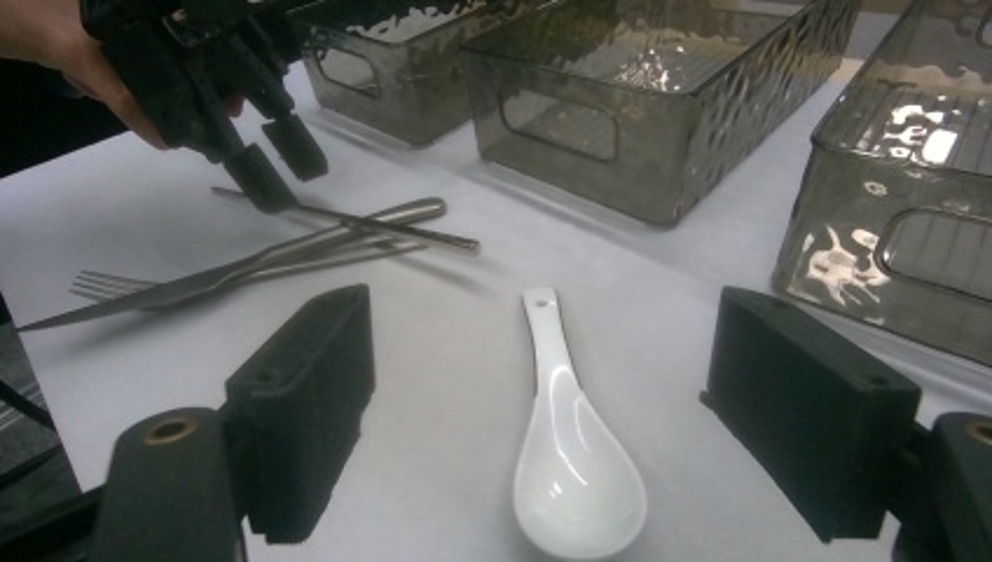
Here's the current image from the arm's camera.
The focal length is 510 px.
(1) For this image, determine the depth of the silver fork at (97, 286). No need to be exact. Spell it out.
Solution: three hundred four millimetres
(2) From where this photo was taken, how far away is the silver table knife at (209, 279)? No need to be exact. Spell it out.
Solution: two hundred seventy-six millimetres
